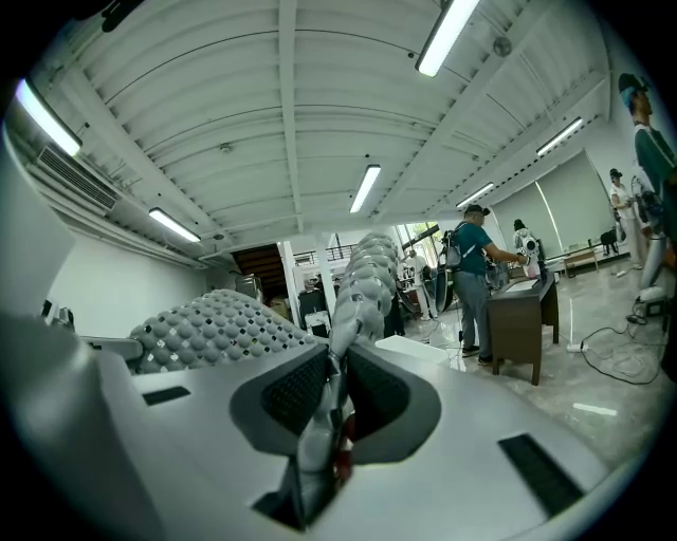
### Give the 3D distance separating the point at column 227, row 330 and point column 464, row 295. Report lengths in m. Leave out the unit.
1.77

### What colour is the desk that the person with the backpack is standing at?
Dark brown

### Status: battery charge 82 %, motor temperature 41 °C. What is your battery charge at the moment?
My battery charge is 82 %.

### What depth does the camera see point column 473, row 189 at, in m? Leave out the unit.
3.08

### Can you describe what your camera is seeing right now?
A fisheye view of a bright indoor workspace shows pale gripper parts and grey bumpy-textured objects up close, with several people standing around a desk and equipment in the background.

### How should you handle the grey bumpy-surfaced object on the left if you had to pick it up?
Grip it gently and evenly, so that its raised bumps aren't crushed or snagged.

